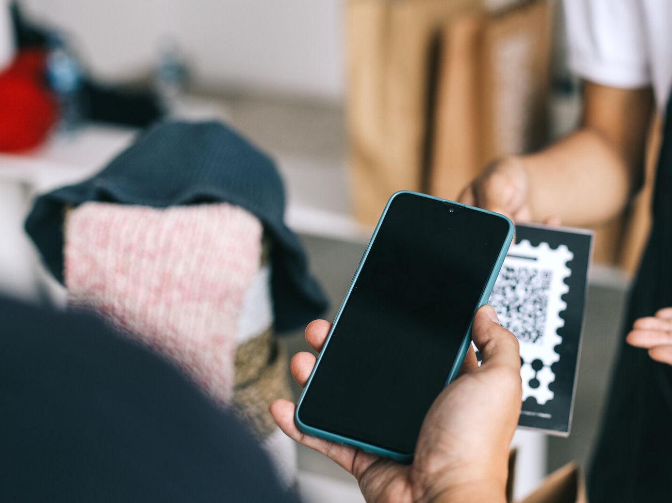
Input: Does the width of the smartphone exceed 10cm?
Output: no
Input: What is the maximum extent of the teal phone case, in centimetres? Digits only.
Output: 15.6
Input: Let's figure out how wide the teal phone case is. [centimetres] Digits only.
Output: 7.6
Input: how far apart the smartphone at [404, 323] and the qr code placard at [533, 309]
[centimetres] Digits only.
Output: 11.3
Input: how long is the thing, the smartphone
[centimetres] Digits only.
Output: 15.7
